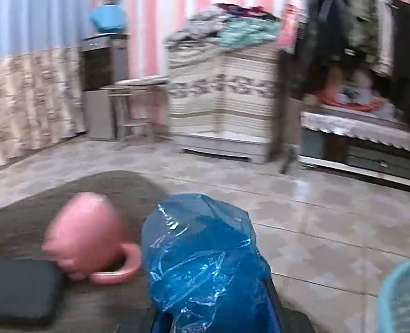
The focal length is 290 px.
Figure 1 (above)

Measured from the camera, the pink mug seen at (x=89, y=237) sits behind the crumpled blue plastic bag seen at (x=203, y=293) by 0.17 metres.
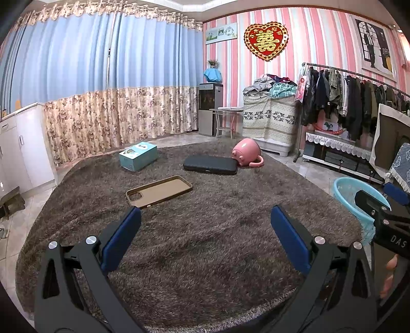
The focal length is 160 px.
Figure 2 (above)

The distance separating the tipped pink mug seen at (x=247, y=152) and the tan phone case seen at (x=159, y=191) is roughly 0.27 metres.
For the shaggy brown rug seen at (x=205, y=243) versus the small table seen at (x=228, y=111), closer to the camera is the shaggy brown rug.
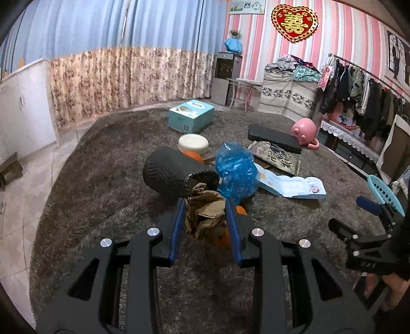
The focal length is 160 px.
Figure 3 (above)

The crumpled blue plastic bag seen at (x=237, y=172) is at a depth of 0.19 metres.
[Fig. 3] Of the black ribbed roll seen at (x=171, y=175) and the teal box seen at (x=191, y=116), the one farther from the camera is the teal box.
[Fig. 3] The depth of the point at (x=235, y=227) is 0.08 metres.
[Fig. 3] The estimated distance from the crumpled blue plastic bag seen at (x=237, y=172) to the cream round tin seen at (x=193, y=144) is 0.13 metres.
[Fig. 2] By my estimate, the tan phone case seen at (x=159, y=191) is 0.35 metres from the camera.
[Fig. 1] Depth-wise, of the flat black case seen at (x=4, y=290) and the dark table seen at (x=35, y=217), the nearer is the flat black case.
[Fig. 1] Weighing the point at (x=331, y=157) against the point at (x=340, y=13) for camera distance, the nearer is the point at (x=340, y=13).
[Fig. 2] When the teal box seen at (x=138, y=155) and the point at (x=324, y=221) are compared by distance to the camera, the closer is the point at (x=324, y=221).
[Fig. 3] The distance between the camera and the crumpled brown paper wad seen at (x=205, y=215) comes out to 0.12 metres.
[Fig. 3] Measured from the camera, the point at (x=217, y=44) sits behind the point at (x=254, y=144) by 2.08 metres.
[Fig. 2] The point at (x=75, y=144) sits 1.68 metres from the camera.
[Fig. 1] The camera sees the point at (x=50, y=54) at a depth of 2.34 metres.
